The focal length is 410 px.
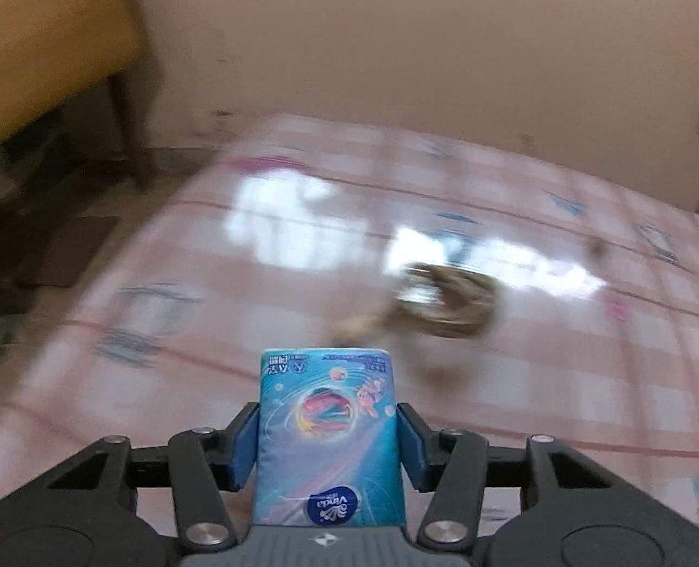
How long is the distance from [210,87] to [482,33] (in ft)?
2.38

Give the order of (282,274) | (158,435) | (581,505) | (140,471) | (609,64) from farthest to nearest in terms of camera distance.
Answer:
(609,64), (282,274), (158,435), (140,471), (581,505)

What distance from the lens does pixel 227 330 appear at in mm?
224

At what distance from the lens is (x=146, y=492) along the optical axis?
150mm

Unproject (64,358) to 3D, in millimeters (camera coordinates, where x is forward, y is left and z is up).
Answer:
(198, 172, -42)

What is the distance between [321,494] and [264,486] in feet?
0.06

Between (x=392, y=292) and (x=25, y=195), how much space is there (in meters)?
1.38

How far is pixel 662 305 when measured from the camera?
0.27m

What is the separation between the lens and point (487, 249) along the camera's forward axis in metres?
0.29

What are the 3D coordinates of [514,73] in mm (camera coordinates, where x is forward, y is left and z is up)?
(847, -410, 526)

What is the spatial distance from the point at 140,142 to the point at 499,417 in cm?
119.4

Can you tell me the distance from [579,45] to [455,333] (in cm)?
95.6

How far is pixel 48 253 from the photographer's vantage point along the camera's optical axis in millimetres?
879

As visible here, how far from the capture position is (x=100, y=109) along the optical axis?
96.4cm

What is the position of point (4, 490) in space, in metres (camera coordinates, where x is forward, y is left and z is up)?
(0.133, 0.184, -0.105)

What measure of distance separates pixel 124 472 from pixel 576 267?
32.1 cm

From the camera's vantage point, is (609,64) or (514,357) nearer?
(514,357)

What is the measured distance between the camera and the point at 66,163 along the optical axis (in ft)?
3.60

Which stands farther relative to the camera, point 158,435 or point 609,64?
point 609,64

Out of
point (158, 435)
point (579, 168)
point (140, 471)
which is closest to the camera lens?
point (140, 471)

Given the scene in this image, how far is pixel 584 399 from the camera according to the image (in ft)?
0.67

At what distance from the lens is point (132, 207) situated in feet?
3.45
